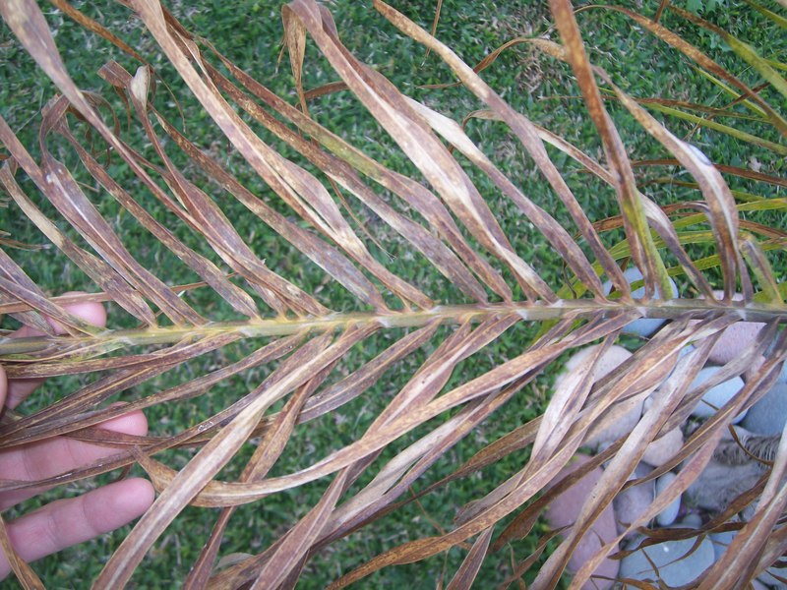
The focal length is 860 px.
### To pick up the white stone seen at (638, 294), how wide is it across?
0.045 m.

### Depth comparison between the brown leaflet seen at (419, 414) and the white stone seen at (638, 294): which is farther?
The white stone.

